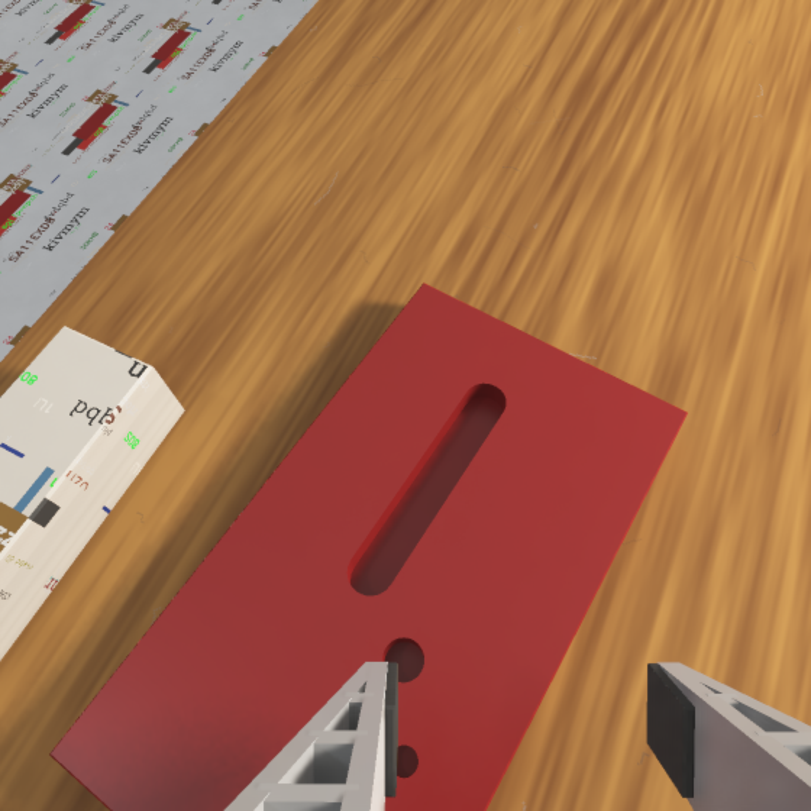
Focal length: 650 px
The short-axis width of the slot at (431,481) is 1.2 centimeters.
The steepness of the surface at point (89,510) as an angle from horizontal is 90°.
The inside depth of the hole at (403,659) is 0.7 centimeters.
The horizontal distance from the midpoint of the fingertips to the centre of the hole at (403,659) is 2.5 centimeters.
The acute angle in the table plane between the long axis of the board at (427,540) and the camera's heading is 37°.
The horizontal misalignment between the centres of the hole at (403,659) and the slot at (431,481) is 4.7 centimeters.
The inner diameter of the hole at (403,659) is 1.0 centimeters.
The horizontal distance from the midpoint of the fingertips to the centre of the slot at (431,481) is 6.0 centimeters.
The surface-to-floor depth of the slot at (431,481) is 0.8 centimeters.
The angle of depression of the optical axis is 62°.
